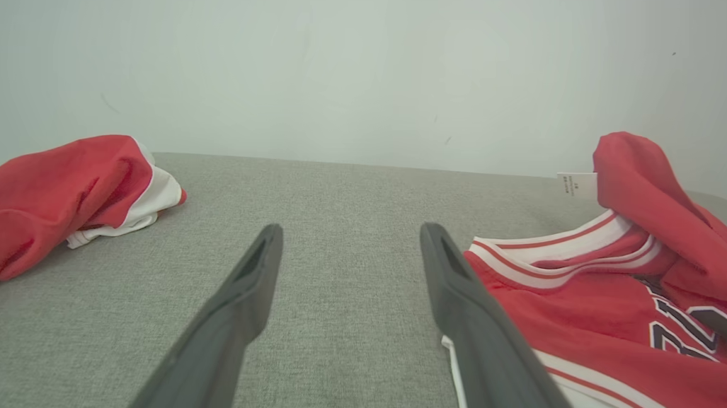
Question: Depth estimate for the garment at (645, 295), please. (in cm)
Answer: About 24.8 centimetres.

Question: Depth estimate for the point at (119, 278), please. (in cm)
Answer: About 22.9 centimetres.

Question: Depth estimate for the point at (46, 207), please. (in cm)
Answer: About 22.4 centimetres.

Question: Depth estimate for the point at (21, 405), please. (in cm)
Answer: About 15.3 centimetres.

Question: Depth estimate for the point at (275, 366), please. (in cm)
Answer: About 18.9 centimetres.

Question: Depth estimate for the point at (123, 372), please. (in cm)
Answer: About 17.5 centimetres.

